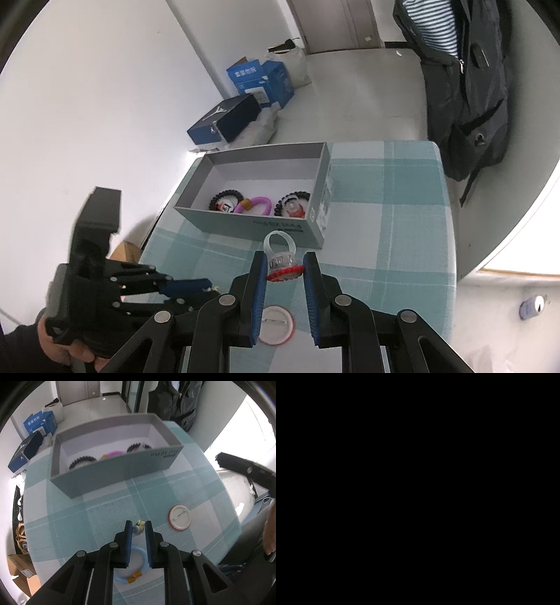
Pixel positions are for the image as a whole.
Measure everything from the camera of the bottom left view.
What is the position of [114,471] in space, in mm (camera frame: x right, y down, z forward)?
(-30, -35, 130)

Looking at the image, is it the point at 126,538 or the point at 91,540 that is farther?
the point at 91,540

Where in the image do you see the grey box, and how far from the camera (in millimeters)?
[120,470], 136 millimeters

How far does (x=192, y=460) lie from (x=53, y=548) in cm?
32.1

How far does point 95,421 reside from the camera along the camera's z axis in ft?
0.425

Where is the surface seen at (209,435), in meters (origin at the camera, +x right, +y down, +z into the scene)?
(0.299, -0.262, 0.312)

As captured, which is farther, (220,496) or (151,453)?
(220,496)

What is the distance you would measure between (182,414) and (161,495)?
0.397 meters

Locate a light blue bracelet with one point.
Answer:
[139,571]

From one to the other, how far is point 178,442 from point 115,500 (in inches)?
5.10

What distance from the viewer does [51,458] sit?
0.310 feet

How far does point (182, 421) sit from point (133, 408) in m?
0.882

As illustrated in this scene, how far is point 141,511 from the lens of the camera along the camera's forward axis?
0.156m

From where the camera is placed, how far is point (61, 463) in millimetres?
126

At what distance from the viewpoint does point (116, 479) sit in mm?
155

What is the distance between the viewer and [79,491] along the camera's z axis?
0.137 m

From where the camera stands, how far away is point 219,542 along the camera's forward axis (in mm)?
153

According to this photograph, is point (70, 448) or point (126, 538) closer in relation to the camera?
point (126, 538)

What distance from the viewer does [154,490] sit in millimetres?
171
